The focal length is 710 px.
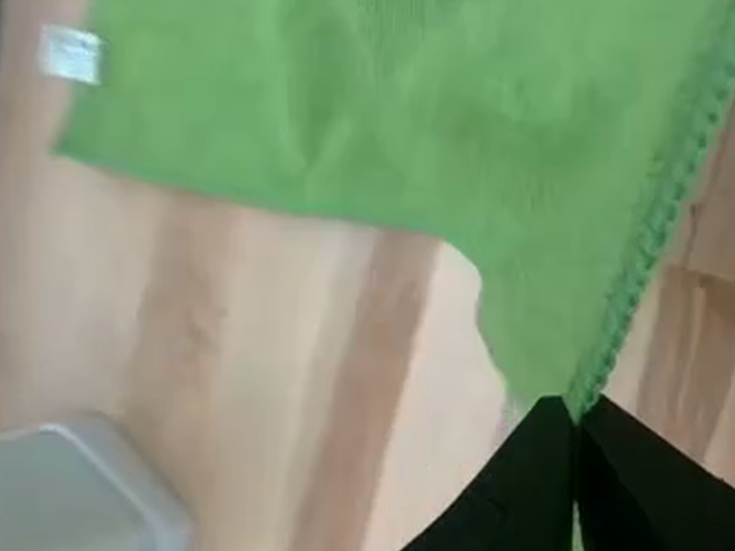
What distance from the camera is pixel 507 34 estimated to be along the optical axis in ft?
0.90

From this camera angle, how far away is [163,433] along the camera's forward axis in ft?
1.16

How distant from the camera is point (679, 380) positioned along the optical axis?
27.0 centimetres

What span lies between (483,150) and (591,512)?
21.7cm

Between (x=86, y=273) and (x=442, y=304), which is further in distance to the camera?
(x=86, y=273)

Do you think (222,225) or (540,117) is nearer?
(540,117)

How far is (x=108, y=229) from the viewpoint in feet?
1.15

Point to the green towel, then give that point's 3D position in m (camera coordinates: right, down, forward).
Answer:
(433,80), at (0.027, -0.078, 0.288)

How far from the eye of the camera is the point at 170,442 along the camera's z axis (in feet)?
1.16

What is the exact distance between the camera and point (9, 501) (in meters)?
0.29

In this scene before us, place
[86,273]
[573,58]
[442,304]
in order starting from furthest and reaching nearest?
[86,273] > [442,304] > [573,58]

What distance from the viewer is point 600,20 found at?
26.2 cm

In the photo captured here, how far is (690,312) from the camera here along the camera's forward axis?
266 mm

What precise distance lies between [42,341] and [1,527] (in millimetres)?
109

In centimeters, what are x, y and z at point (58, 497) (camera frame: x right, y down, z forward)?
(-12.3, 9.1, 31.3)

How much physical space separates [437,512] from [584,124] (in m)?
0.18

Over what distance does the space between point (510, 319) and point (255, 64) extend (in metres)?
0.15

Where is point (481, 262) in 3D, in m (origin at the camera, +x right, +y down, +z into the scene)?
(0.048, -0.005, 0.291)
